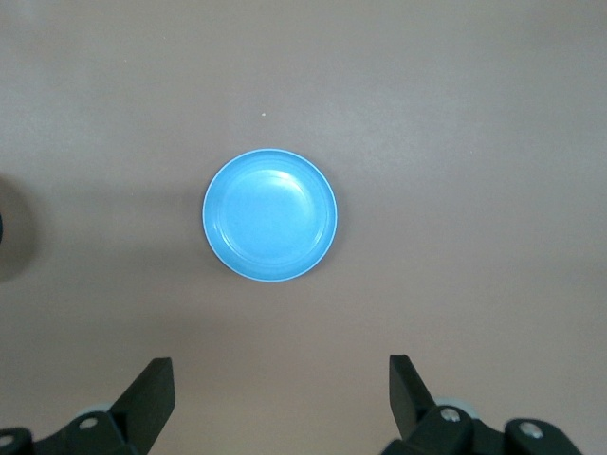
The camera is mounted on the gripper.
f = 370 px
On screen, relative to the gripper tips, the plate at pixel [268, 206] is higher.
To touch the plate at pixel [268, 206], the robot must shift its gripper 4.1 centimeters to the left, 4.8 centimeters up and 39.9 centimeters forward.
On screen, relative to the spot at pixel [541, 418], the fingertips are higher.
